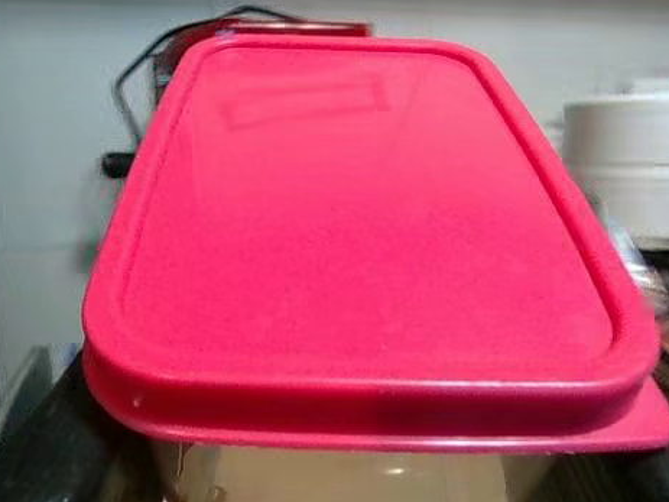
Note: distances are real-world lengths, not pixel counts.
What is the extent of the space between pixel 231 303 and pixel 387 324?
0.016 metres

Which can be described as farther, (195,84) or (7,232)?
(7,232)

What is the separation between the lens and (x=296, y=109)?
3.87 inches

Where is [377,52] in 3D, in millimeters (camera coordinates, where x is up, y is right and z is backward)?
(39, 8, -119)

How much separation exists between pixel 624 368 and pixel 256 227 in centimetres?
4.2

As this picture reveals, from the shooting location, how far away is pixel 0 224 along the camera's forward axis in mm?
712

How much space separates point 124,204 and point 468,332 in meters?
0.043

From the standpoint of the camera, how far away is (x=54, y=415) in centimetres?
5.8

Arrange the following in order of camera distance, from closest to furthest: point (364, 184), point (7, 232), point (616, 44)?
1. point (364, 184)
2. point (7, 232)
3. point (616, 44)

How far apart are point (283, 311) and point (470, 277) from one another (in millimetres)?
22

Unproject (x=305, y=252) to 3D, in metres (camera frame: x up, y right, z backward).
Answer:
(0.000, -0.003, -0.069)

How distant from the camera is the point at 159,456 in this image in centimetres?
6.6

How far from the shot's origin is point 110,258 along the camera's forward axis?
64mm

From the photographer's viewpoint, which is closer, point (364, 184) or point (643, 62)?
point (364, 184)

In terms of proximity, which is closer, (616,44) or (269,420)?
(269,420)

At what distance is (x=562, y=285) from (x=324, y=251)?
1.06 inches

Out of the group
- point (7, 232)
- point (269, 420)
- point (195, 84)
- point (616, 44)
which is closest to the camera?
point (269, 420)

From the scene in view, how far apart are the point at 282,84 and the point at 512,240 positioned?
0.174 feet

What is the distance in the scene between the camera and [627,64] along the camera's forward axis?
930 millimetres

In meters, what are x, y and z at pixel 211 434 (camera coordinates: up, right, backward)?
(-0.018, -0.012, -0.056)

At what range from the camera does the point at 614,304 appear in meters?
0.065

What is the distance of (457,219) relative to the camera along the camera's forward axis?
0.248ft

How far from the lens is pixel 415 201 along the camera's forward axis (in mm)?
78
